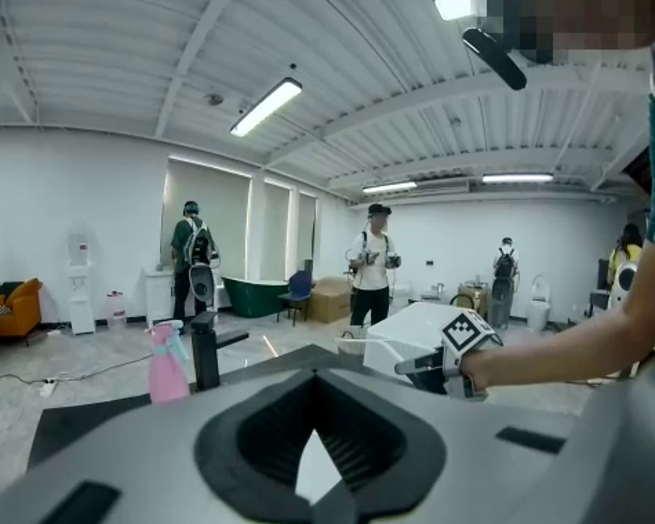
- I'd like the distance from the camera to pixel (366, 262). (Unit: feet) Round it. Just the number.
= 6
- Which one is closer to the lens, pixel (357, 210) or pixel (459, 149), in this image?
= pixel (459, 149)
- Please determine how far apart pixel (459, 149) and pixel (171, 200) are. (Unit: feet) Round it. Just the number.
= 15
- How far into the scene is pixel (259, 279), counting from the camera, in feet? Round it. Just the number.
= 12
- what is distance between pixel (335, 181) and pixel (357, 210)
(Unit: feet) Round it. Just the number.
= 3
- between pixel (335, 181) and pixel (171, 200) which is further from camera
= pixel (335, 181)
